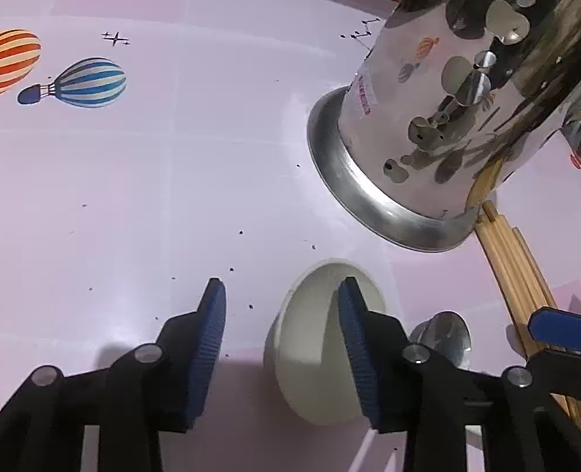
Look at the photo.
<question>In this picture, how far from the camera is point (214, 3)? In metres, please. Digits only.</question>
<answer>0.222</answer>
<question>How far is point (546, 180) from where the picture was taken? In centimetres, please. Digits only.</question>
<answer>27.4</answer>
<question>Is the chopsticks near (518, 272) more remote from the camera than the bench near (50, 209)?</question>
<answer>yep</answer>
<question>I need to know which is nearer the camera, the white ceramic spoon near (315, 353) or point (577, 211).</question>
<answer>white ceramic spoon near (315, 353)</answer>
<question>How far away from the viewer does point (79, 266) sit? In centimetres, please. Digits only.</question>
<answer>12.1</answer>
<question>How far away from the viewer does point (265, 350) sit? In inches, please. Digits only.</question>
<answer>5.2</answer>
